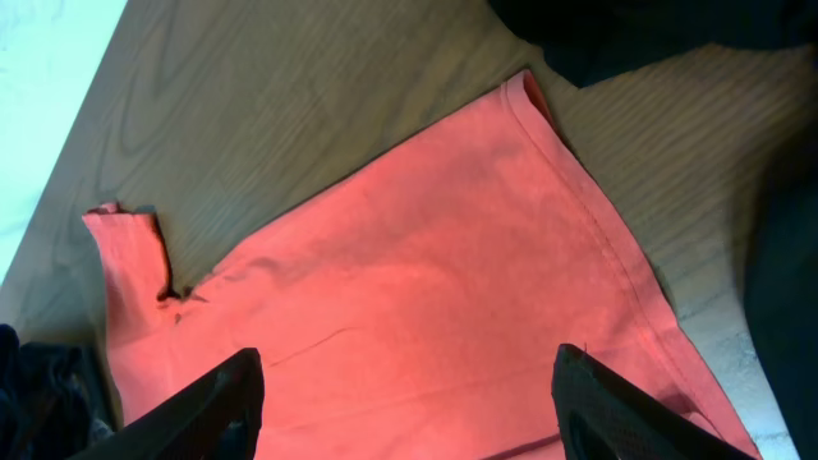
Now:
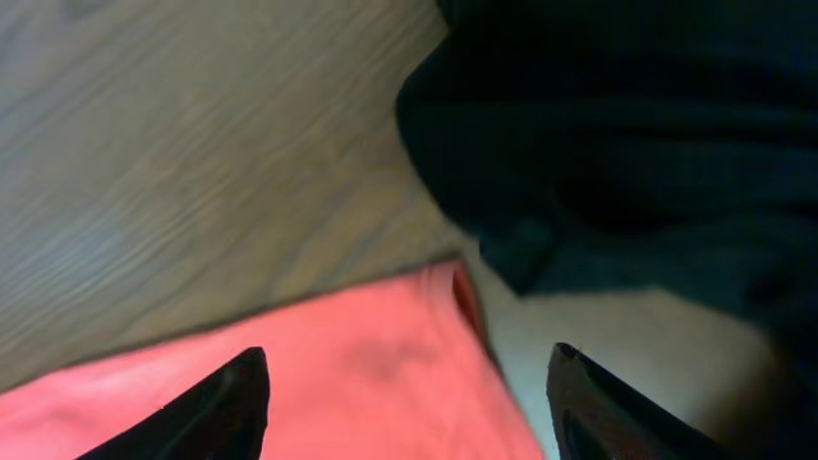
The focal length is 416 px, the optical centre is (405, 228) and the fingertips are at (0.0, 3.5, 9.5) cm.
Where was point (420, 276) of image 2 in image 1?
[498, 92]
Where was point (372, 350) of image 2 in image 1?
[470, 159]
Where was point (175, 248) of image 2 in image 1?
[312, 127]
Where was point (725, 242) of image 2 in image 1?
out of view
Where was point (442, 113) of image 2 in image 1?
out of view
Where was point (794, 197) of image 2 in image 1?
out of view
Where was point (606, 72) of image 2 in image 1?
out of view
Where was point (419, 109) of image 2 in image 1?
out of view
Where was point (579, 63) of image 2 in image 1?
out of view
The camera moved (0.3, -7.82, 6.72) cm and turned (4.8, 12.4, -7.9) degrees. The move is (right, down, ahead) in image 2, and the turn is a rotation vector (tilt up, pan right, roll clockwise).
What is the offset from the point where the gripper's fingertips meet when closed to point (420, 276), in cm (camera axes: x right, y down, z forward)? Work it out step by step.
Match in image 1: (498, 92)
Lens distortion: small
With the camera's turn undone = (498, 92) rotated by (-4.8, -12.4, 7.9) degrees = (420, 140)
Parallax in y = 140 - 276 = -136 px
Pixels from centre = 140 - 228 = -88 px
Depth = (focal length · move down - pixels from centre · move ahead) / parallax = (416 · (-7.82) - (-88) · 6.72) / (-136) = (-3253.12 - (-591.36)) / (-136) = -2661.76 / (-136) = 19.6 cm
Right of the camera = (x - centre x) · depth / focal length = (420 - 405) · 19.6 / 416 = 0.7 cm
Down from the camera = (y - centre y) · depth / focal length = (276 - 228) · 19.6 / 416 = 2.3 cm
From the fingertips = (right, down, depth) - fingertips = (0.7, 2.3, 19.6) - (0.0, 3.5, 9.5) = (0.7, -1.2, 10.1) cm
Between the fingers? no
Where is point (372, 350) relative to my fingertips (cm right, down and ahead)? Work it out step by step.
Match in image 1: (470, 159)
Lens distortion: small
With the camera's turn undone = (470, 159) rotated by (-4.8, -12.4, 7.9) degrees = (386, 198)
Parallax in y = 198 - 350 = -152 px
Pixels from centre = 198 - 228 = -30 px
Depth = (focal length · move down - pixels from centre · move ahead) / parallax = (416 · (-7.82) - (-30) · 6.72) / (-152) = (-3253.12 - (-201.6)) / (-152) = -3051.52 / (-152) = 20.1 cm
Right of the camera = (x - centre x) · depth / focal length = (372 - 405) · 20.1 / 416 = -1.6 cm
Down from the camera = (y - centre y) · depth / focal length = (350 - 228) · 20.1 / 416 = 5.9 cm
From the fingertips = (right, down, depth) - fingertips = (-1.6, 5.9, 20.1) - (0.0, 3.5, 9.5) = (-1.6, 2.4, 10.6) cm
Between the fingers? no
